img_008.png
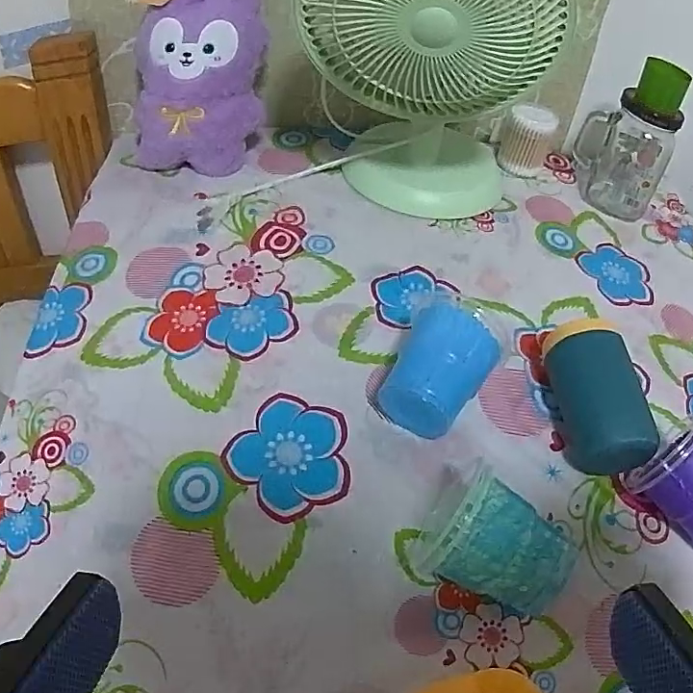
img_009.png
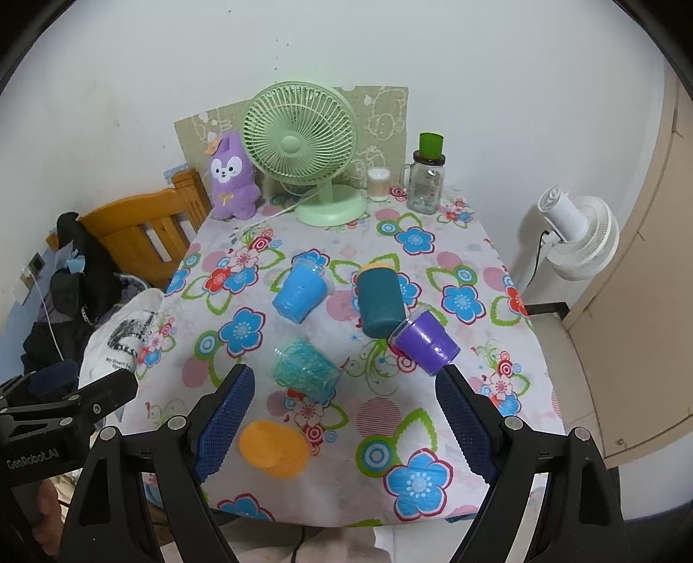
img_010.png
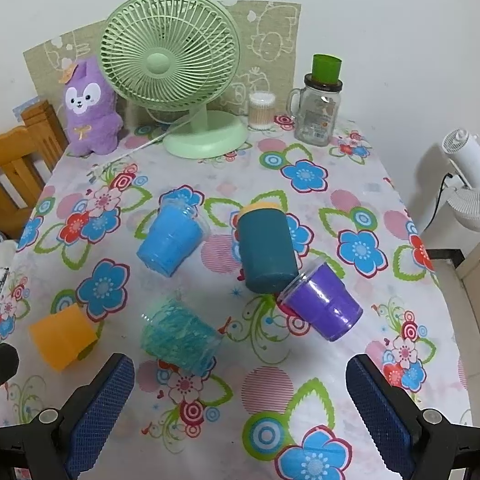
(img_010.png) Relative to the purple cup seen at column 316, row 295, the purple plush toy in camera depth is farther.
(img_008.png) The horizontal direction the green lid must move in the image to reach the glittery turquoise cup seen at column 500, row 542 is left.
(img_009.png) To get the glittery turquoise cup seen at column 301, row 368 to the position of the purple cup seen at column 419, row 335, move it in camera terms 14.4 cm right, 3.7 cm up and 1.5 cm forward.
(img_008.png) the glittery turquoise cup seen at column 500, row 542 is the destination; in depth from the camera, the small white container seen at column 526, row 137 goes closer
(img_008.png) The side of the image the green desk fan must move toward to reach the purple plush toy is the left.
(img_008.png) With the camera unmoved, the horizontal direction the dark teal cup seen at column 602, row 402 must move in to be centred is left.
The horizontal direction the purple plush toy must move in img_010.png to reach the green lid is right.
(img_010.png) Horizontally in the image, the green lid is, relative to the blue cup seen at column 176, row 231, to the right.
